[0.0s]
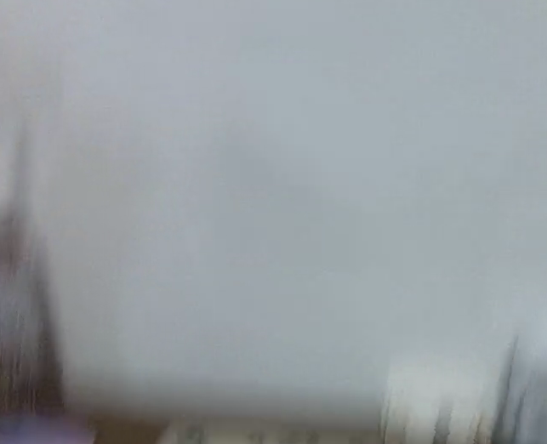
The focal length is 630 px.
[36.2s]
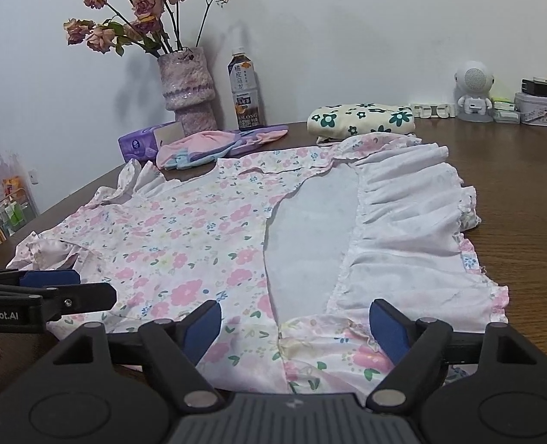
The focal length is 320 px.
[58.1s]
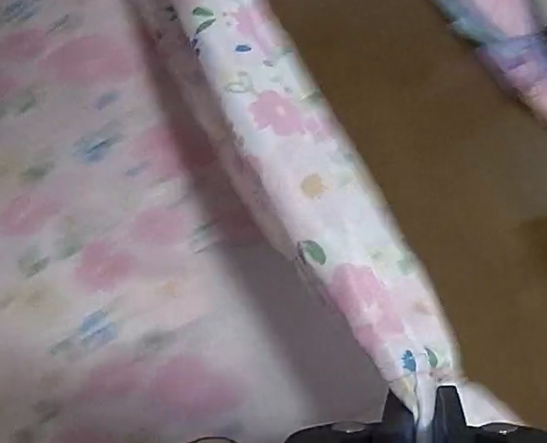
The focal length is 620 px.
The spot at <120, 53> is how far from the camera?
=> In camera coordinates, the spot at <120, 53> has a depth of 22.4 centimetres.
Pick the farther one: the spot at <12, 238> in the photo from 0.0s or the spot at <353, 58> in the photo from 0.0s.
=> Between the spot at <12, 238> in the photo from 0.0s and the spot at <353, 58> in the photo from 0.0s, the object deeper in the scene is the spot at <12, 238> in the photo from 0.0s.
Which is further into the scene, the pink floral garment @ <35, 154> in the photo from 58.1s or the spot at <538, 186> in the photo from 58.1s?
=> Measured from the camera, the farther of the pink floral garment @ <35, 154> in the photo from 58.1s and the spot at <538, 186> in the photo from 58.1s is the spot at <538, 186> in the photo from 58.1s.
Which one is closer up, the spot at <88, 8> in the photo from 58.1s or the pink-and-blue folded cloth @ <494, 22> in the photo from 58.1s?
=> Of the spot at <88, 8> in the photo from 58.1s and the pink-and-blue folded cloth @ <494, 22> in the photo from 58.1s, the one in front from the camera's view is the spot at <88, 8> in the photo from 58.1s.
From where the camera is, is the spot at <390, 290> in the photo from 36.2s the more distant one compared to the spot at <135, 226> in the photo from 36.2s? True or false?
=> false
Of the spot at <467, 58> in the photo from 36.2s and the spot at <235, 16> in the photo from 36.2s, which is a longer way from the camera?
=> Of the spot at <467, 58> in the photo from 36.2s and the spot at <235, 16> in the photo from 36.2s, the more remote from the camera is the spot at <235, 16> in the photo from 36.2s.
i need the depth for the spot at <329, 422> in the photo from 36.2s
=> The spot at <329, 422> in the photo from 36.2s has a depth from the camera of 4.8 centimetres.
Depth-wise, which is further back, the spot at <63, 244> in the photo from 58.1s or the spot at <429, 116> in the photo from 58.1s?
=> Depth comparison of the spot at <63, 244> in the photo from 58.1s and the spot at <429, 116> in the photo from 58.1s: the farther is the spot at <429, 116> in the photo from 58.1s.
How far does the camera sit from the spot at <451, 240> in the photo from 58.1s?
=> The spot at <451, 240> in the photo from 58.1s lies at roughly 32.5 centimetres from the camera.
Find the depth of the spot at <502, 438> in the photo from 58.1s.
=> The distance between the lens and the spot at <502, 438> in the photo from 58.1s is 9.0 centimetres.
